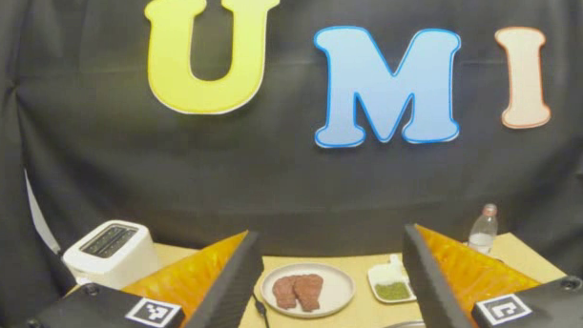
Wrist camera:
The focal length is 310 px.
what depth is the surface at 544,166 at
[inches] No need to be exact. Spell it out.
Twenty-eight inches

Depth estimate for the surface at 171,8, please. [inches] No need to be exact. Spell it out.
Twenty-six inches

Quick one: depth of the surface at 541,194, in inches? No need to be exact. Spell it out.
Thirty inches

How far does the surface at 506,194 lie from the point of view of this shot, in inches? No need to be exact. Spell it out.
Thirty inches

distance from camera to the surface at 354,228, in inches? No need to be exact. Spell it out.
Thirty-two inches

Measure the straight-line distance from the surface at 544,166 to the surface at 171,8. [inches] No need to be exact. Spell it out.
Forty-eight inches

